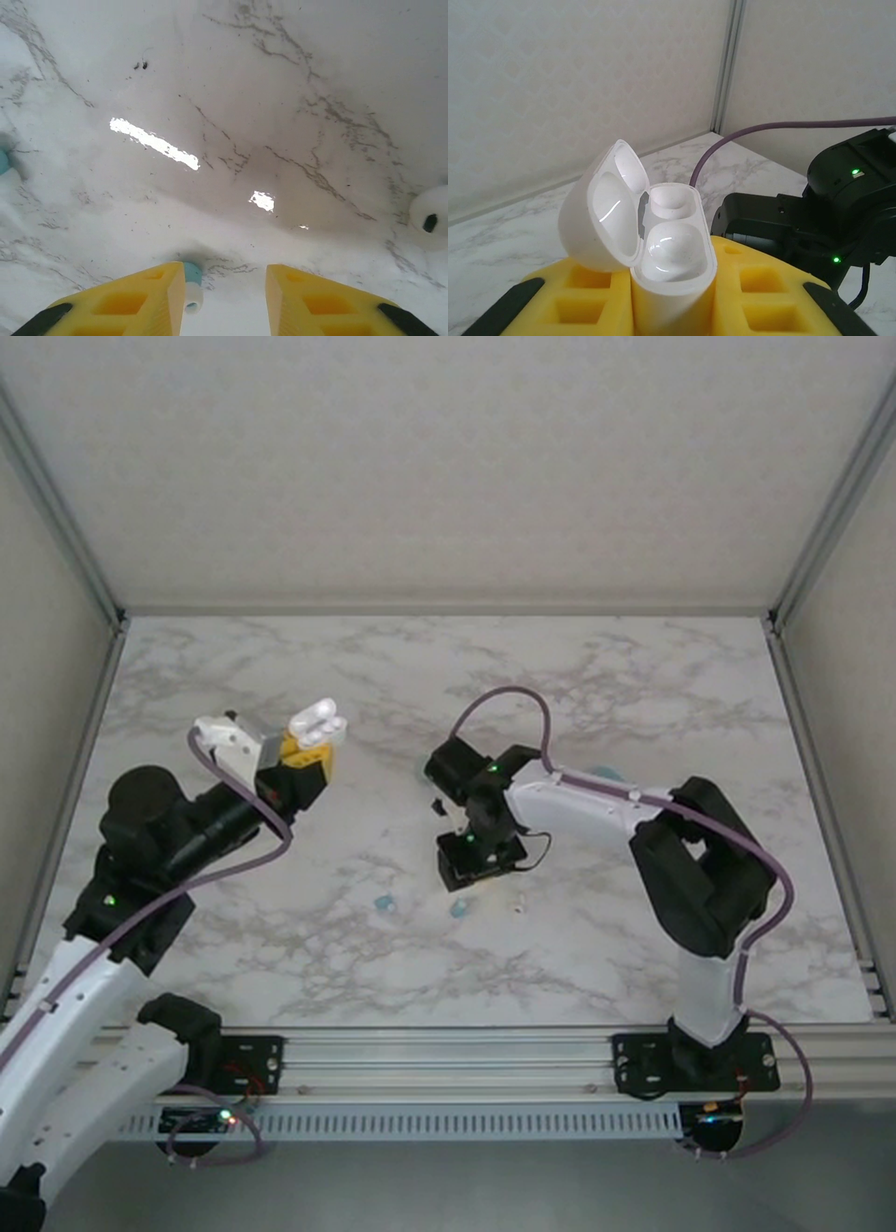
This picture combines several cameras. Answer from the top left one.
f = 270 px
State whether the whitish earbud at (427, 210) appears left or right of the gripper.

right

